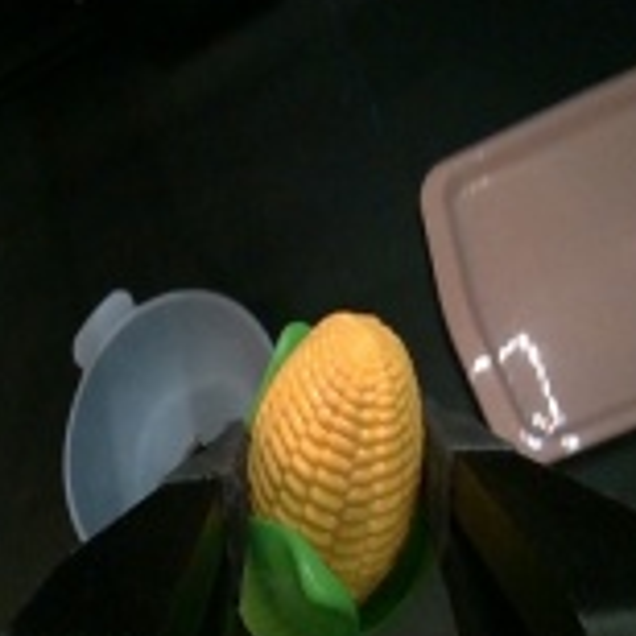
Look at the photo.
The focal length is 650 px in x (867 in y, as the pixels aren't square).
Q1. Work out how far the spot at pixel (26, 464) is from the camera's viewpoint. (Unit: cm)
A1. About 44.0 cm

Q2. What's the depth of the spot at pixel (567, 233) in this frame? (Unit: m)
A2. About 0.406 m

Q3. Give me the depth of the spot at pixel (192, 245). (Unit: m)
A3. About 0.477 m

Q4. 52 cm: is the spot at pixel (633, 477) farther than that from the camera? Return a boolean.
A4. False

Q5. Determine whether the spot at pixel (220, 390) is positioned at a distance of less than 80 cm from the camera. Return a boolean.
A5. True

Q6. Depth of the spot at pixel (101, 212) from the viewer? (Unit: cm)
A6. About 51.2 cm

